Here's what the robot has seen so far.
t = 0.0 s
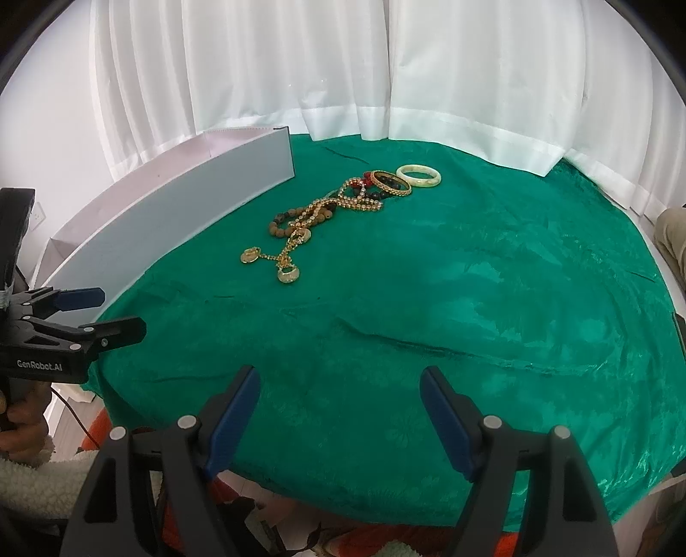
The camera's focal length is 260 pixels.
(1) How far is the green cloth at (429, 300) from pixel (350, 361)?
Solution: about 9.1 cm
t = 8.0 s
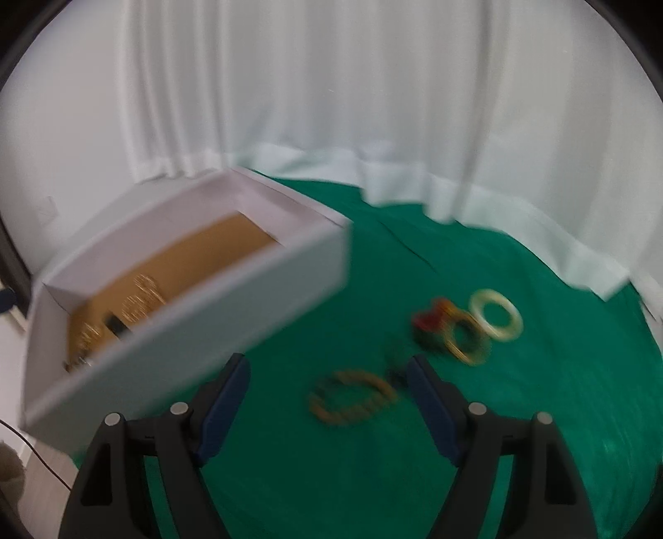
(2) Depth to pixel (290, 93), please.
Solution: about 46.2 cm
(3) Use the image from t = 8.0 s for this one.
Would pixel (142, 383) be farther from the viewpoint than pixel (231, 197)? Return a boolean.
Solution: false
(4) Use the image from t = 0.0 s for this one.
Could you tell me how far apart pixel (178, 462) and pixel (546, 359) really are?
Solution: about 25.4 cm
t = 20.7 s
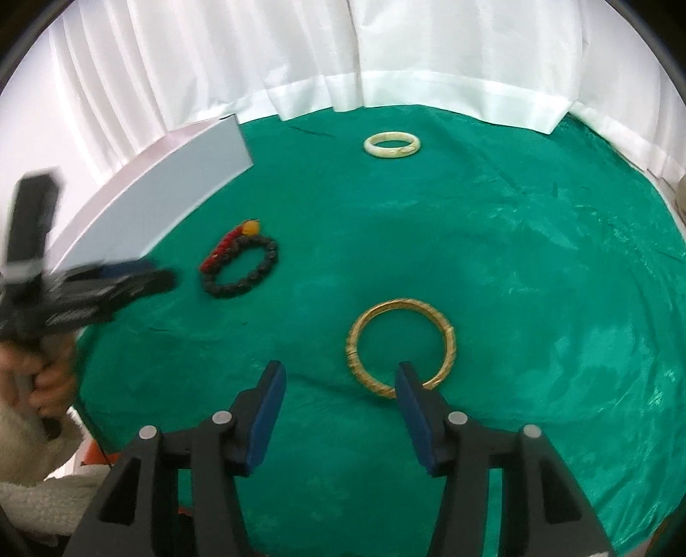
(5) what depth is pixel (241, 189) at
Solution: about 33.0 cm
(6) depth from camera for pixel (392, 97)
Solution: about 43.0 cm
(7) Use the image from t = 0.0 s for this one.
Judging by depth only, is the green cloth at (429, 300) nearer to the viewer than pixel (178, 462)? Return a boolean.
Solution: false
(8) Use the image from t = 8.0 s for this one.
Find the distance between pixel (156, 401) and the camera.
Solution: about 21.2 cm
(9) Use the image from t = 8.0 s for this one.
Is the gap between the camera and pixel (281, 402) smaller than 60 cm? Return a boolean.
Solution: true
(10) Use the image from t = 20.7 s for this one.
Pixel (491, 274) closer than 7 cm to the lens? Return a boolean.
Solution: false
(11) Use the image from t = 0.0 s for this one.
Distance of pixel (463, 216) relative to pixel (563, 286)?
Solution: about 16.2 cm
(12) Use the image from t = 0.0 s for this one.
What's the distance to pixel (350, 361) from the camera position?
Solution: about 19.3 cm
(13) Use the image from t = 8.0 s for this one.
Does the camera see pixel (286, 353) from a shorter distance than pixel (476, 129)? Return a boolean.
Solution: true
